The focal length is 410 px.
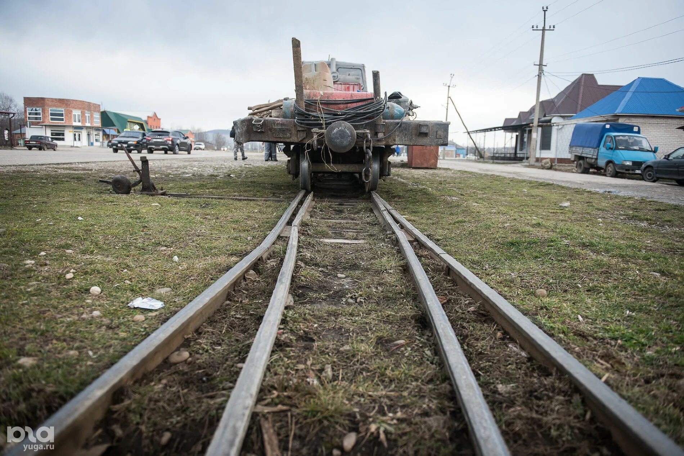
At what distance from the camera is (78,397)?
154cm

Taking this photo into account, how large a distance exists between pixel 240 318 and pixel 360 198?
5.55m

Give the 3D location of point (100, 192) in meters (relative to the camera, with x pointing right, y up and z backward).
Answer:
(-4.12, 0.61, -7.07)

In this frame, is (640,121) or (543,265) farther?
(640,121)

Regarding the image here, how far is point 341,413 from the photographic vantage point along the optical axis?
5.67 ft

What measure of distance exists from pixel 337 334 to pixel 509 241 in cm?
288

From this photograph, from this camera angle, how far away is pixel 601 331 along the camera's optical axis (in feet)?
8.09

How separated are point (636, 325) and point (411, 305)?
1.35 meters

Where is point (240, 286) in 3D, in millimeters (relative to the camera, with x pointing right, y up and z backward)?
(-753, -436, -3064)

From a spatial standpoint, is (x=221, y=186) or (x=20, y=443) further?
(x=221, y=186)

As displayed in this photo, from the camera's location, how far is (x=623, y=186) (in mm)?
12734

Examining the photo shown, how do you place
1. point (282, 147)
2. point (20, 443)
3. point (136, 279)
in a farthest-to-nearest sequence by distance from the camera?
1. point (282, 147)
2. point (136, 279)
3. point (20, 443)

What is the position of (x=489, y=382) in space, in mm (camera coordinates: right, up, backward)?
(707, -740, -1985)

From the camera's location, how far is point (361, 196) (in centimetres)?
815

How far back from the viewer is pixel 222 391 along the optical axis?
1798 millimetres

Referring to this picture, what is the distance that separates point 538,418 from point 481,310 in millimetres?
1100

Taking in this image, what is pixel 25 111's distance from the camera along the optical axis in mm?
61719

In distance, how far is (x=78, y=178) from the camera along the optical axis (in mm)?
9195

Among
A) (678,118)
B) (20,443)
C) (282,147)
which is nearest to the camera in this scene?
(20,443)

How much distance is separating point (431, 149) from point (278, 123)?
49.9 feet

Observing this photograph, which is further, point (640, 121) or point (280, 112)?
point (640, 121)

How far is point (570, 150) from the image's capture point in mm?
23062

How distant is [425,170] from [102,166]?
499 inches
